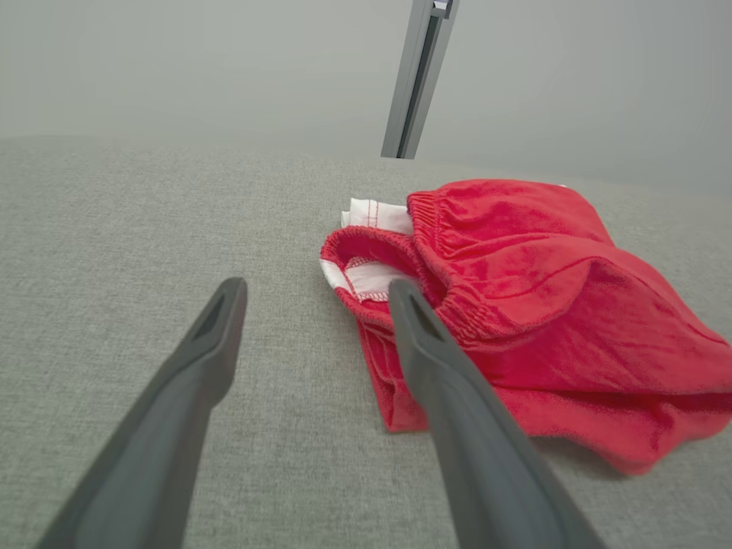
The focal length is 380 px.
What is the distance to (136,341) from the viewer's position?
0.170m

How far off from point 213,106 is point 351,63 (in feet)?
0.789

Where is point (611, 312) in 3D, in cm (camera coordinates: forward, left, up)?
(15.3, -9.5, -1.5)

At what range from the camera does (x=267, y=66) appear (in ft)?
1.876

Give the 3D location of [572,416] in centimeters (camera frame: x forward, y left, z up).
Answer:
(15.4, -8.0, -5.5)

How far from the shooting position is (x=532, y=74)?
626 mm

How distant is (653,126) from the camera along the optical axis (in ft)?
2.272

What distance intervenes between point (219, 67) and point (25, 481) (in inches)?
23.99

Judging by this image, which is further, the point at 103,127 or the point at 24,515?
the point at 103,127

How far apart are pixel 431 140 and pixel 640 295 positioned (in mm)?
601

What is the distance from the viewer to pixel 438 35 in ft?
1.911

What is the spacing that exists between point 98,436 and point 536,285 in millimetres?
183

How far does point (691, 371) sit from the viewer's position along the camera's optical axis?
15.3cm

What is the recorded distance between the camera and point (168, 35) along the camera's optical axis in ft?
1.716

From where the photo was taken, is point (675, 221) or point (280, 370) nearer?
point (280, 370)

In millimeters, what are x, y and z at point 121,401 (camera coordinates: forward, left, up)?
(149, 103, -54)

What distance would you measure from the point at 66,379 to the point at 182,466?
132 mm

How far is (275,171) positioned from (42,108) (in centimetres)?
56.3

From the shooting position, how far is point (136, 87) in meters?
0.567

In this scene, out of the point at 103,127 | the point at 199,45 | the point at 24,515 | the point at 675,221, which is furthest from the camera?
the point at 103,127

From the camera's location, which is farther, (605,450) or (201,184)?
(201,184)

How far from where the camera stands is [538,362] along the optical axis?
0.154 metres

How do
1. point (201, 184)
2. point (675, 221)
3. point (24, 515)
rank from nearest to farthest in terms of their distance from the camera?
point (24, 515) → point (201, 184) → point (675, 221)
